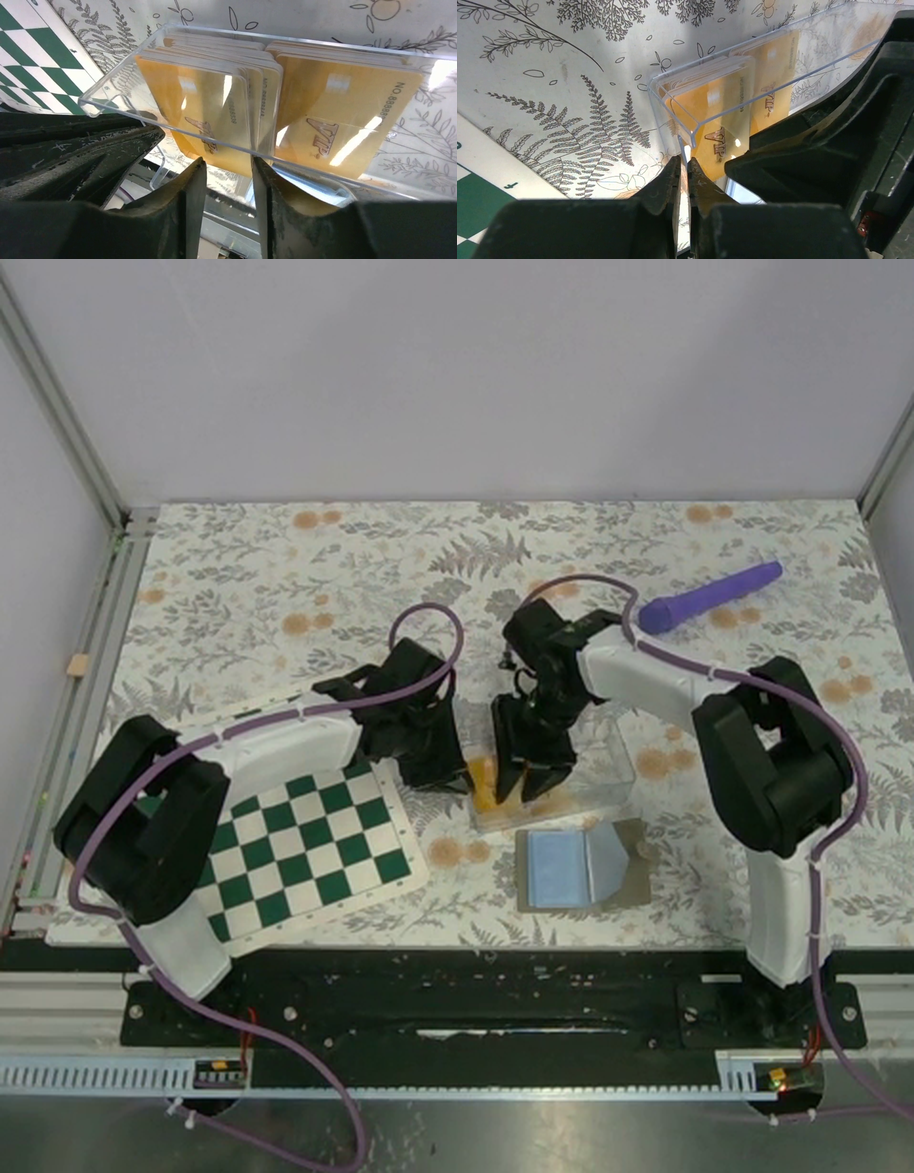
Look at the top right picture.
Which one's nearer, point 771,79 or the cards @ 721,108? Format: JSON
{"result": "cards @ 721,108"}
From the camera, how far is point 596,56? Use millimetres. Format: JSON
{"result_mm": 125}
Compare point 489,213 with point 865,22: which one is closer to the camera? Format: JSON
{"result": "point 489,213"}
